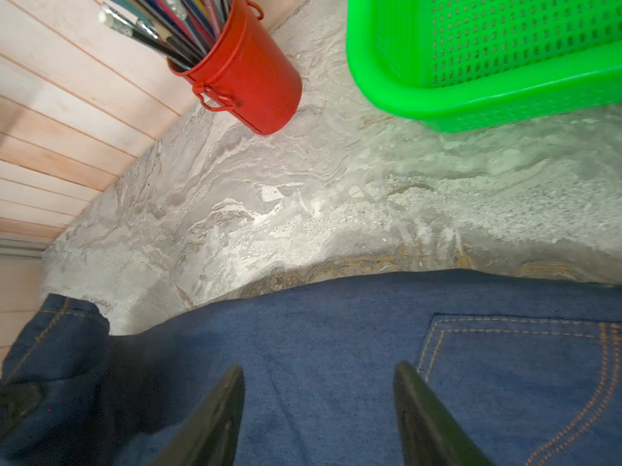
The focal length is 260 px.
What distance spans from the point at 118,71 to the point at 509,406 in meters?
0.584

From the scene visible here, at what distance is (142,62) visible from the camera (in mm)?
399

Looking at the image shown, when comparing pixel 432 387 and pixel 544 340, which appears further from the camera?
pixel 432 387

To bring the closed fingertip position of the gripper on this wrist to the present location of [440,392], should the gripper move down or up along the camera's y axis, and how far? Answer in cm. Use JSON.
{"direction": "down", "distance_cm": 5.3}

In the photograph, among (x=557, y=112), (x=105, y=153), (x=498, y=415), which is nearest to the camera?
(x=498, y=415)

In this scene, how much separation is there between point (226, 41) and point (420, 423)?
287mm

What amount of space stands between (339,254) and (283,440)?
0.546 ft

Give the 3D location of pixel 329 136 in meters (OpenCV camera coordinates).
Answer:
(0.022, -0.104, 0.297)

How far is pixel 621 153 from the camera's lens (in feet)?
0.561

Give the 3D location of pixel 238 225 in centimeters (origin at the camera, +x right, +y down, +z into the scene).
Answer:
(-9.6, -1.0, 34.7)

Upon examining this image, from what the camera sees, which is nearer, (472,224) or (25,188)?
(472,224)

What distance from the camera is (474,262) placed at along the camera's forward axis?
205 millimetres

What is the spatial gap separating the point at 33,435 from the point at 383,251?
1.018 ft

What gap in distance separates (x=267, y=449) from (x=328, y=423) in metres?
0.071

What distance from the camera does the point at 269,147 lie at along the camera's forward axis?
13.47 inches

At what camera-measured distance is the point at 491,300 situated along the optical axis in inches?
6.56

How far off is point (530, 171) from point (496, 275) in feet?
0.275

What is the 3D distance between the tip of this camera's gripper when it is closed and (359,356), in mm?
130

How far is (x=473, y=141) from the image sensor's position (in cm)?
21.9

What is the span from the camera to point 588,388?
0.141 meters

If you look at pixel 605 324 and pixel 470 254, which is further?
pixel 470 254

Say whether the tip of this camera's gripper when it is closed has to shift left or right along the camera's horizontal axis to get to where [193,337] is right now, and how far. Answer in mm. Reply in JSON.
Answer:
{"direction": "left", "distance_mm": 135}

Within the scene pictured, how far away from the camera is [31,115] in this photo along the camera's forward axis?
0.425m

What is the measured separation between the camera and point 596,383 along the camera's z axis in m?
0.139

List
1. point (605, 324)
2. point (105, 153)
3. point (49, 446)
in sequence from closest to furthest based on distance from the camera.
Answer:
point (605, 324) → point (49, 446) → point (105, 153)

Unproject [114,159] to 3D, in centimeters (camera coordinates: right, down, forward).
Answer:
(-39.2, -13.7, 53.3)

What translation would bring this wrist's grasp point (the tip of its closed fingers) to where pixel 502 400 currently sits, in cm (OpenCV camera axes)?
(11.8, 4.9, 6.6)
